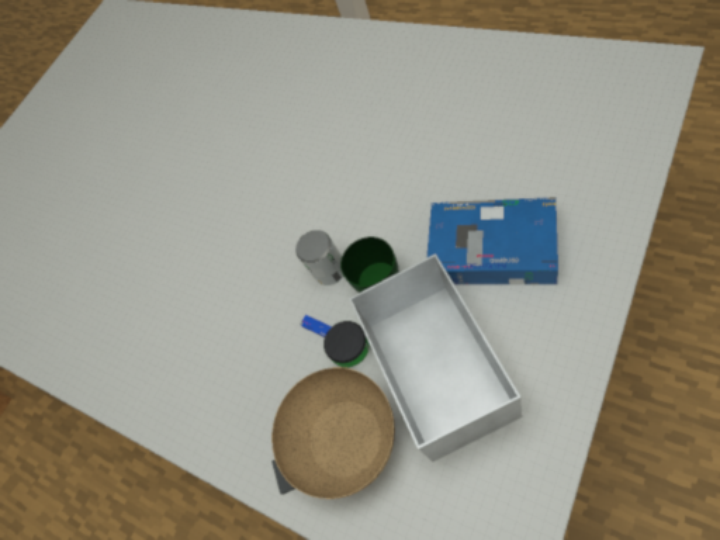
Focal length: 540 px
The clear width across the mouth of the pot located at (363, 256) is 0.102m.
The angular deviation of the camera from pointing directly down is 32°.
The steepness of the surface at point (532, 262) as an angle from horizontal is 1°.
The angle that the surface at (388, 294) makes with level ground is 90°.
